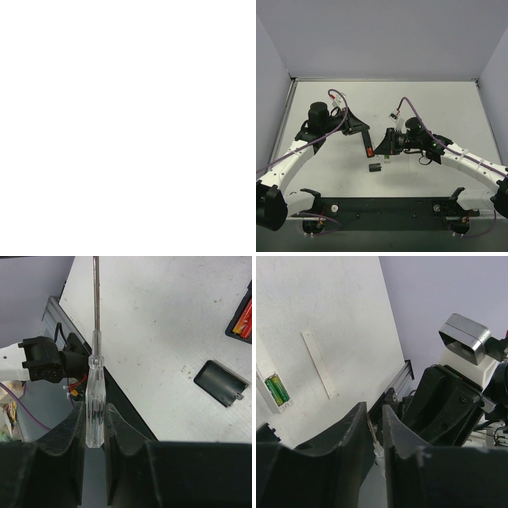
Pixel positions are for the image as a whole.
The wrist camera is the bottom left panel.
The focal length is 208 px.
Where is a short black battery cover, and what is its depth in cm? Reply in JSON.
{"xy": [220, 384], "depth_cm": 26.6}
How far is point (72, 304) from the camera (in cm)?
56.1
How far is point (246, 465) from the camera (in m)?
0.03
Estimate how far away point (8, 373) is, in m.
0.39
